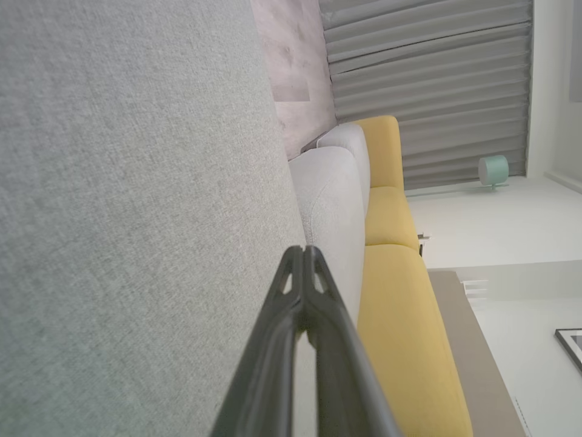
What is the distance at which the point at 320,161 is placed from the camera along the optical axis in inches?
42.29

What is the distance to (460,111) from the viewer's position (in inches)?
124.54

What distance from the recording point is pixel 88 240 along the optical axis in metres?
0.11

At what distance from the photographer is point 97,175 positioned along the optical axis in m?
0.12

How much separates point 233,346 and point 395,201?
231.4cm

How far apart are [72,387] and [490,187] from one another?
3.77 meters

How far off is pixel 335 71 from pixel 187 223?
357.9 cm

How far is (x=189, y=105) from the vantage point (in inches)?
7.21

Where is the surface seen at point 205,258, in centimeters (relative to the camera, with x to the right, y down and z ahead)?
(-5.1, 2.4, 17.7)

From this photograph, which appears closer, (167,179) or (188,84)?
(167,179)

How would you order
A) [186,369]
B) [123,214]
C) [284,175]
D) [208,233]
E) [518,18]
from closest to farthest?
[123,214], [186,369], [208,233], [284,175], [518,18]

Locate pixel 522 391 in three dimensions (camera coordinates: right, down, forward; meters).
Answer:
(1.080, 0.806, 1.273)

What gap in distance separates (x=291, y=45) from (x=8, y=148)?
208.3 centimetres

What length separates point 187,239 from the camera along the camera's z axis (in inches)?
6.49

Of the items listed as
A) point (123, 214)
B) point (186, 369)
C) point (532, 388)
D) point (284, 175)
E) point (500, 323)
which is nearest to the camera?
point (123, 214)

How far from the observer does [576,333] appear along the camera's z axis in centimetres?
146.7

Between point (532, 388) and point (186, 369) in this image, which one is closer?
point (186, 369)

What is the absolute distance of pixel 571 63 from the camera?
104.84 inches

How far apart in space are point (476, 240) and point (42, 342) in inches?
98.42

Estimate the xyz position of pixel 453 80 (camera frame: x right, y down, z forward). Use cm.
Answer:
(170.8, -145.2, 307.7)

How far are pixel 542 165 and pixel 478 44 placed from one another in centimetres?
147.4

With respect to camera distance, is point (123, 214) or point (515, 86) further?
point (515, 86)

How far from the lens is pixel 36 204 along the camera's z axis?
0.10 meters
